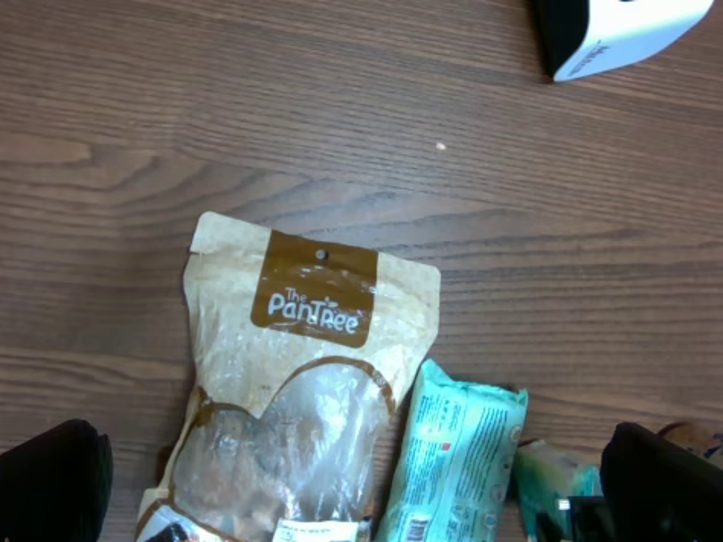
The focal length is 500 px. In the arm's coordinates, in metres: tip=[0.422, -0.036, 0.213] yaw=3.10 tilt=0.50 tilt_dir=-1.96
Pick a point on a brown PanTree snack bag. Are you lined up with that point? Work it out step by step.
Brown PanTree snack bag: pixel (313, 312)
Spot straight below the gripper: (277, 339)
Gap right in the image ≈ 0.020 m
Gap up in the image ≈ 0.015 m
Image right, in the arm's axes = (cos(yaw), sin(yaw)) = (cos(3.10), sin(3.10)) = (-0.999, 0.042)
Image up, in the arm's axes = (-sin(yaw), cos(yaw)) = (-0.042, -0.999)
Move = gap right · image right + gap up · image up = 0.020 · (-0.999, 0.042) + 0.015 · (-0.042, -0.999) = (-0.021, -0.014) m
Target = tip + move = (0.422, -0.036) + (-0.021, -0.014) = (0.401, -0.050) m
Distance to move = √((-0.021)² + (-0.014)²) = 0.025 m
Lined up (within 0.02 m)? 0.025 ≥ 0.02, so no
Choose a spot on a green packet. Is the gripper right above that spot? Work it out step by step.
Green packet: pixel (465, 420)
Spot straight below the gripper: (277, 339)
Gap right in the image ≈ 0.116 m
Gap up in the image ≈ -0.051 m
Image right, in the arm's axes = (cos(yaw), sin(yaw)) = (cos(3.10), sin(3.10)) = (-0.999, 0.042)
Image up, in the arm's axes = (-sin(yaw), cos(yaw)) = (-0.042, -0.999)
Move = gap right · image right + gap up · image up = 0.116 · (-0.999, 0.042) + (-0.051) · (-0.042, -0.999) = (-0.114, 0.056) m
Target = tip + move = (0.422, -0.036) + (-0.114, 0.056) = (0.308, 0.020) m
Distance to move = √((-0.114)² + 0.056²) = 0.127 m
Lined up (within 0.02 m)? 0.127 ≥ 0.02, so no
